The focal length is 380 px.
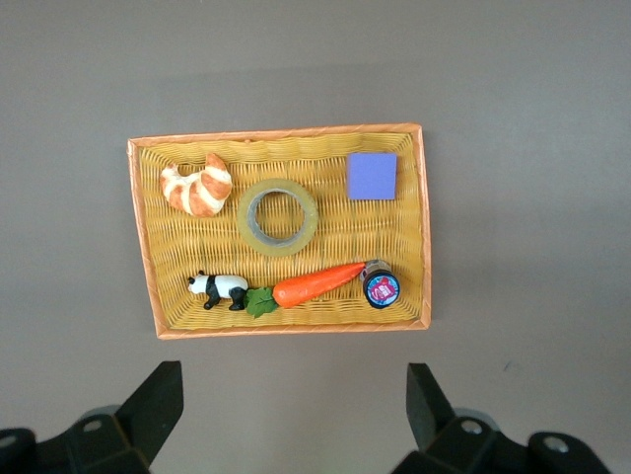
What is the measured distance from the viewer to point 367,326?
21.28 inches

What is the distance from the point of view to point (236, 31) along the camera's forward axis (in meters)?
0.542

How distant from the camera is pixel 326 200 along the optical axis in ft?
1.881

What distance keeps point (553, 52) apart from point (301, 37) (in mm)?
361

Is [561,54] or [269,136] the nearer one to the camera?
[269,136]

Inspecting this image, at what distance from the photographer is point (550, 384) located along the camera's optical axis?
0.618m

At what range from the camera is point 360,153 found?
1.643 feet

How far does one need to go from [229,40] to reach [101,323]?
0.480 metres

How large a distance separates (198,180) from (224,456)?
466 millimetres

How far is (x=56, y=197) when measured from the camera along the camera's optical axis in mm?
582

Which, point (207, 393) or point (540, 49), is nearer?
point (540, 49)

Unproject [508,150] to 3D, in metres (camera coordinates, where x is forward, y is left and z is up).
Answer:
(0.563, -0.281, 0.134)

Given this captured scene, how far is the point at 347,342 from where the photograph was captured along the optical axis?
61.2 cm

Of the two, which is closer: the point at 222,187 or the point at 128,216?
the point at 222,187

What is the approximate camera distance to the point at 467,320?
0.604m

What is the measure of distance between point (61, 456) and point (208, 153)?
48.2cm

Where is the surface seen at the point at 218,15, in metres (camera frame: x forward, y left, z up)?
(0.539, 0.143, 0.321)

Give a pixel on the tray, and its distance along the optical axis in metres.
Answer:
(277, 135), 0.506 metres
